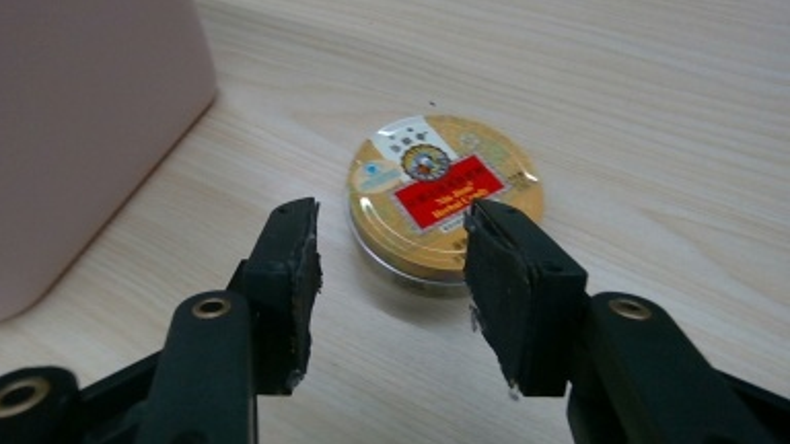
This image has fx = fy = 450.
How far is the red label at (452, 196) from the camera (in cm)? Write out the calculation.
Real size ≈ 1.4 cm
Edge pixels: (442, 176), (459, 210)
Size in the image = √((459 − 442)² + (210 − 176)²) = 38 px
Distance from the camera = focal length × real size ÷ size in the image = 450 × 1.4 ÷ 38 = 16.6 cm
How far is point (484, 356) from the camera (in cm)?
14.9
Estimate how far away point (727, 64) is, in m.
0.231
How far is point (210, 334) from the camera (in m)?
0.063
